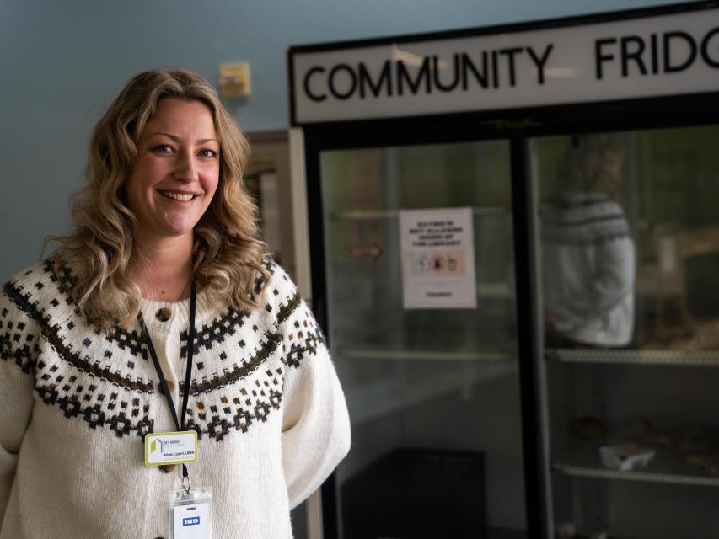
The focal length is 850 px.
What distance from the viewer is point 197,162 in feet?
5.68

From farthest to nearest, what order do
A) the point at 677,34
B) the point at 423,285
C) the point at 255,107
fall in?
the point at 255,107 > the point at 423,285 > the point at 677,34

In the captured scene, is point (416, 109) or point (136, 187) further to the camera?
point (416, 109)

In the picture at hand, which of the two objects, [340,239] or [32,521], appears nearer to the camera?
[32,521]

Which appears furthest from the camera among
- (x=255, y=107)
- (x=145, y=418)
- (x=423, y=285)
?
(x=255, y=107)

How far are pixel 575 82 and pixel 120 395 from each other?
65.5 inches

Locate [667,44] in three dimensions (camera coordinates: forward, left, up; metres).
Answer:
(2.48, -0.89, 0.66)

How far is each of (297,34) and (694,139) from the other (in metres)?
1.64

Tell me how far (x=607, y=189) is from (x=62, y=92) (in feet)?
8.31

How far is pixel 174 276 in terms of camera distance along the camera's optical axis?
1.83 m

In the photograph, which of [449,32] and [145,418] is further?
[449,32]

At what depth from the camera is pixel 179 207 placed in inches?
67.1

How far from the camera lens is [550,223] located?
3.20 meters

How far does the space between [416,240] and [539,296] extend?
468 mm

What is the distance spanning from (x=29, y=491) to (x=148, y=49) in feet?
8.52

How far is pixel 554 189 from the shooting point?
3.21m

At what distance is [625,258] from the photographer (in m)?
3.11

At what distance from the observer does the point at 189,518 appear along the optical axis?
65.5 inches

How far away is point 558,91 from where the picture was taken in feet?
8.59

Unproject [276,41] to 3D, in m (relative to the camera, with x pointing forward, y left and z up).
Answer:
(3.61, 0.35, 0.96)

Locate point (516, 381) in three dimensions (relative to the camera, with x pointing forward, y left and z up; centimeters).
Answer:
(343, -63, -45)

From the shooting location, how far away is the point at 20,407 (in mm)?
1721

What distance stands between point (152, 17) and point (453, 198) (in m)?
1.59
